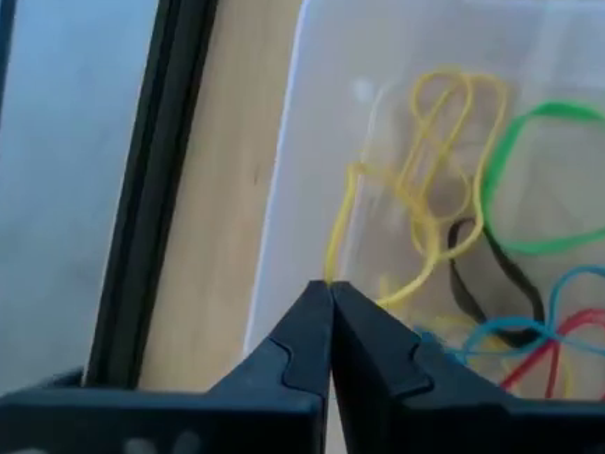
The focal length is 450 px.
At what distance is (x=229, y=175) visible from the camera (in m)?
0.224

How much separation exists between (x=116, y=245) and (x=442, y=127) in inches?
6.59

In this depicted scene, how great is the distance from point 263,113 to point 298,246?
0.217ft

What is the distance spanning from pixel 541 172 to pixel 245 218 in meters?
0.130

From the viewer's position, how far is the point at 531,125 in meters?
0.183

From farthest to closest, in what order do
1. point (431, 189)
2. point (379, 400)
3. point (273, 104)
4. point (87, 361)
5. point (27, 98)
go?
point (27, 98)
point (87, 361)
point (273, 104)
point (431, 189)
point (379, 400)

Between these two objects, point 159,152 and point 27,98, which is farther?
point 27,98

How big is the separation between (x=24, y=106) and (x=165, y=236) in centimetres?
139.3

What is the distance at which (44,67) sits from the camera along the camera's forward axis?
1299mm

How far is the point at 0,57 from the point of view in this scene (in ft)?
4.469

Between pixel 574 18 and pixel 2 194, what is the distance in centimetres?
159.6

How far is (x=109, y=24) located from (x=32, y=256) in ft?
2.382

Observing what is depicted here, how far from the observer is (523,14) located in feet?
0.601

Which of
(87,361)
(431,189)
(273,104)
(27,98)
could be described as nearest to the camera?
(431,189)

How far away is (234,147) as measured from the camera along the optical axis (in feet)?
0.732

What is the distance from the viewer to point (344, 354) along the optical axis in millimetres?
88

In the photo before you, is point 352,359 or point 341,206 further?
point 341,206

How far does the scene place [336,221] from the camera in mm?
207

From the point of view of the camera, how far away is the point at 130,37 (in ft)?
3.572

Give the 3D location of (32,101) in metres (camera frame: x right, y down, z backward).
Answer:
(-0.816, -0.380, -1.320)

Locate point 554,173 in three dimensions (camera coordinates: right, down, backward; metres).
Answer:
(0.098, -0.021, -0.181)

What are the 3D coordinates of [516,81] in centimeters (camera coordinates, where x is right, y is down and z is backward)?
(8.5, -5.8, -18.4)

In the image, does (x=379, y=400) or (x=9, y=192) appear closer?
(x=379, y=400)
